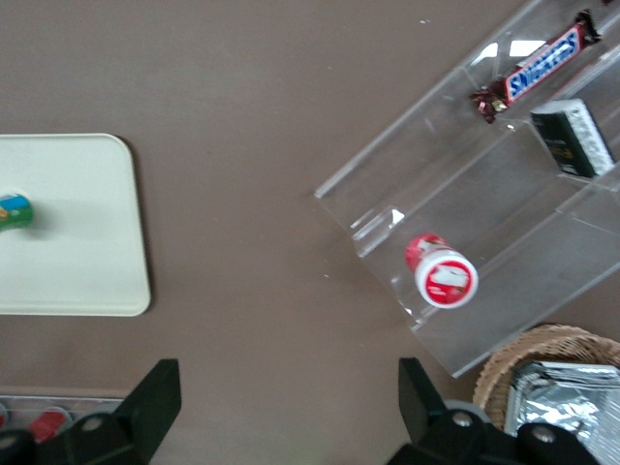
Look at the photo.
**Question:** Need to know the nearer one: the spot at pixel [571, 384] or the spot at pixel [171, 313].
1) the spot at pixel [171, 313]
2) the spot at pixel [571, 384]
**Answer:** 2

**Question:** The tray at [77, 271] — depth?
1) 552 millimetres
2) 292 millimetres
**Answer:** 1

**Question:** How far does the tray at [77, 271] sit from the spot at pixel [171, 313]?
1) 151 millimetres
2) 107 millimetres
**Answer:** 1

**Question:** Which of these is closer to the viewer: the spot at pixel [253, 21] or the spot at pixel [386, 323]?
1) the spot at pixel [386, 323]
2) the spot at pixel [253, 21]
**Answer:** 2

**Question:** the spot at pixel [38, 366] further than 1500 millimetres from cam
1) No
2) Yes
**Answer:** 1

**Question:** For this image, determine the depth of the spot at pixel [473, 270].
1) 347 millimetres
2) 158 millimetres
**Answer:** 1

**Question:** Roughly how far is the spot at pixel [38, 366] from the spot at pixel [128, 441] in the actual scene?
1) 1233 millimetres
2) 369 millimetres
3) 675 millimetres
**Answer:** 3

